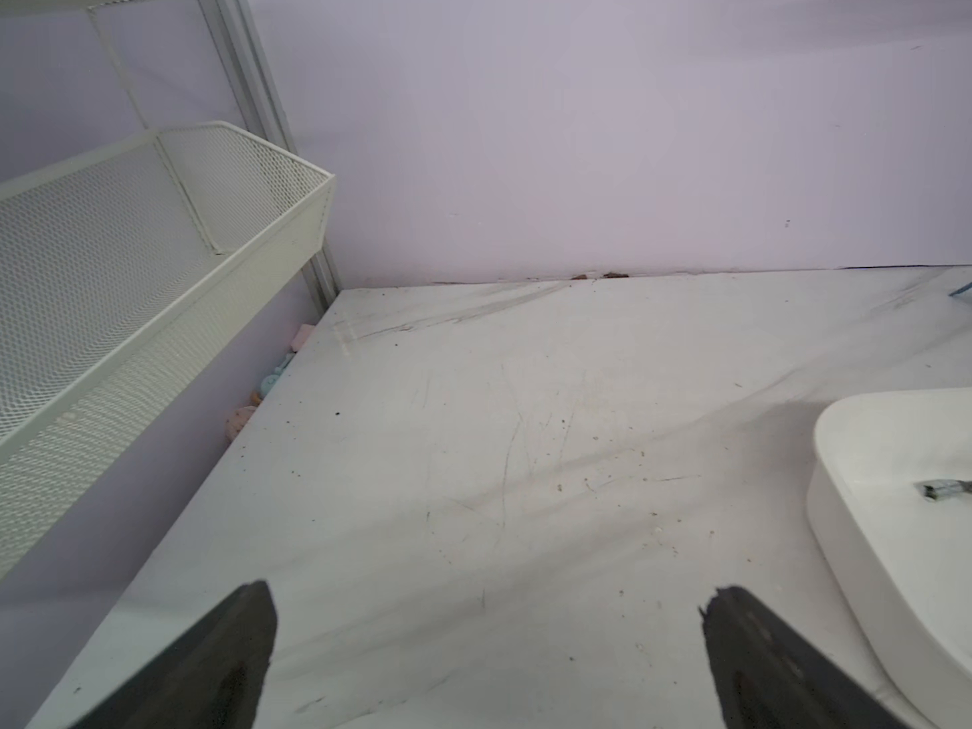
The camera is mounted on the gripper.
The approach-axis offset between the TCP and the white storage box seen at (x=58, y=296) is 20.6 centimeters.
The lateral move that lines the hand up with the white storage box seen at (x=58, y=296) is 27.5 centimeters to the left.
